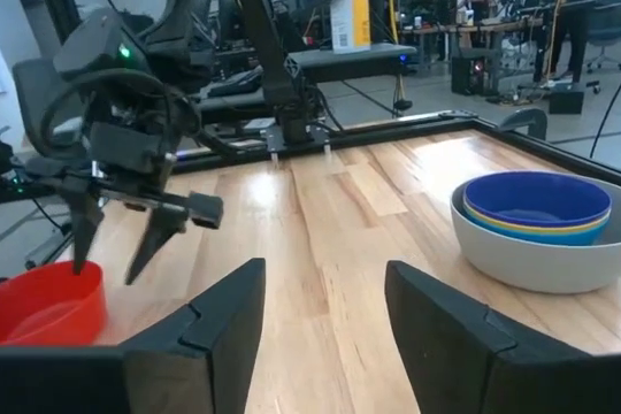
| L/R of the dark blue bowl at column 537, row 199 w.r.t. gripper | Right |
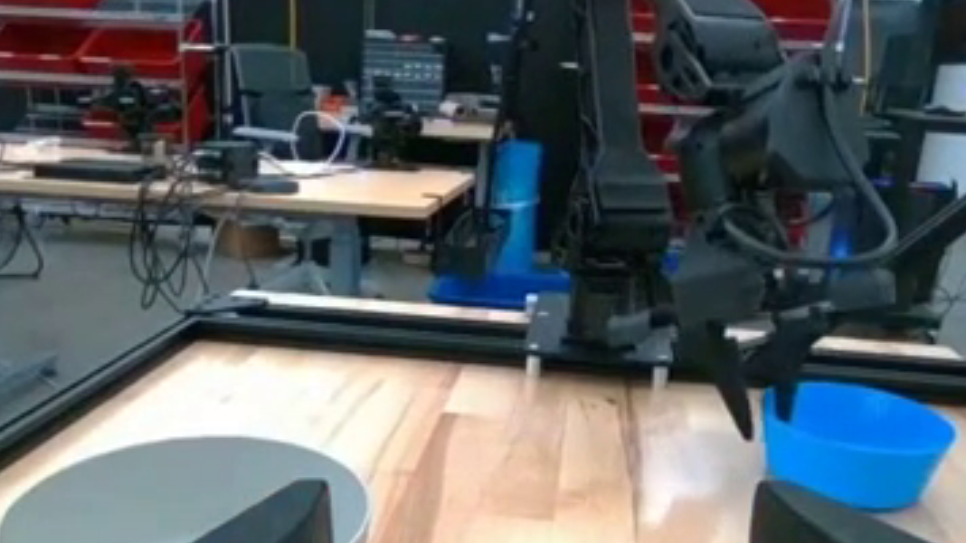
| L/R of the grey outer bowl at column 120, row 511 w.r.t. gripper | Left |
